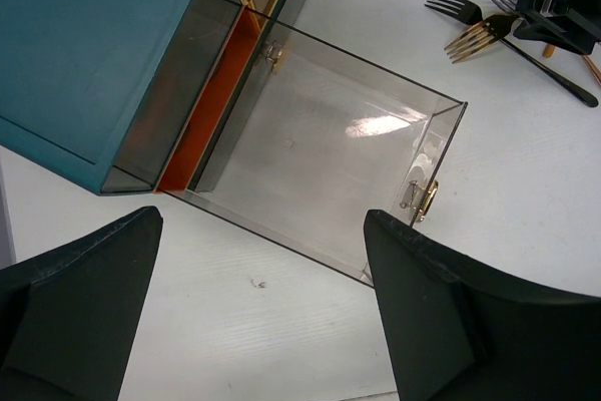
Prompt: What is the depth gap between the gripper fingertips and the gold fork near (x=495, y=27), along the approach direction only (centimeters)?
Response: Roughly 30.0 centimeters.

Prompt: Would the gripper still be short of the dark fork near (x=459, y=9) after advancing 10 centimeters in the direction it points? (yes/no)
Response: Yes.

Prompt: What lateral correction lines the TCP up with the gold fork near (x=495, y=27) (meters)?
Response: Right by 0.237 meters.

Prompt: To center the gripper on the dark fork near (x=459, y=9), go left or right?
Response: Right.

